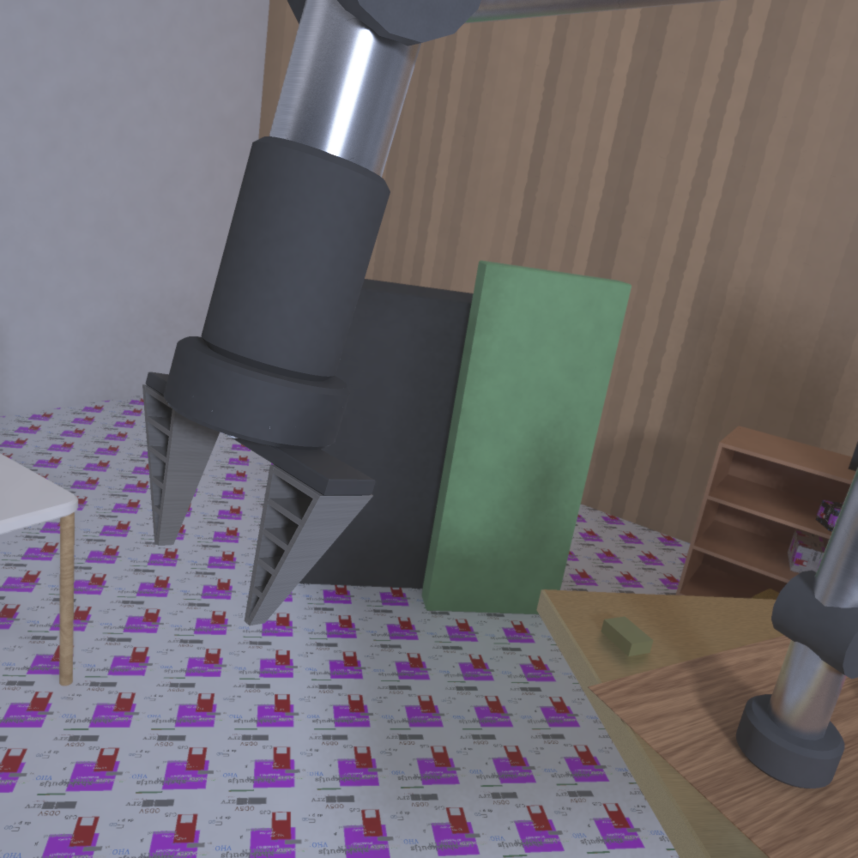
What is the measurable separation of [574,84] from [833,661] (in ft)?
9.573

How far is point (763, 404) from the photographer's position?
2.786 metres

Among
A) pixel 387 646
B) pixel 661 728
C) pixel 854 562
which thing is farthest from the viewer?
pixel 387 646

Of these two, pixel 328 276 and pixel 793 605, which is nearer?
pixel 328 276

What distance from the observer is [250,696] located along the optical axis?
5.694 ft

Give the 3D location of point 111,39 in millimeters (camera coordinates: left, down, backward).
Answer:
(1354, -1661, -3115)

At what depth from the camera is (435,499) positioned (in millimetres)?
2241

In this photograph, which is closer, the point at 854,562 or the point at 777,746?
the point at 854,562

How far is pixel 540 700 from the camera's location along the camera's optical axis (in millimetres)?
1889

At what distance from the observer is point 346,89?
0.246 meters

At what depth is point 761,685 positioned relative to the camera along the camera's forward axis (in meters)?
0.678

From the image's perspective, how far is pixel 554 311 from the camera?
1.982 meters

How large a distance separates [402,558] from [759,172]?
6.216ft

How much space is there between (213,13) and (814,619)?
386.1cm

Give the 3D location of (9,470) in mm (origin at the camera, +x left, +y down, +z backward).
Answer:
(939, 93, -1638)

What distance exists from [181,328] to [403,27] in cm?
386.8

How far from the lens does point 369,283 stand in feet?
6.975

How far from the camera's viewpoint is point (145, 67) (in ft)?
10.757

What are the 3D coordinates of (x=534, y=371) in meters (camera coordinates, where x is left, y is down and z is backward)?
(-0.294, -0.161, -2.027)

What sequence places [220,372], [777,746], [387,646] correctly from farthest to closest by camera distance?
[387,646]
[777,746]
[220,372]

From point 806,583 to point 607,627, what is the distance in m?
0.213

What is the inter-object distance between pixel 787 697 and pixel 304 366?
49.0 cm

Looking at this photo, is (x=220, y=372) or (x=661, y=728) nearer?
(x=220, y=372)
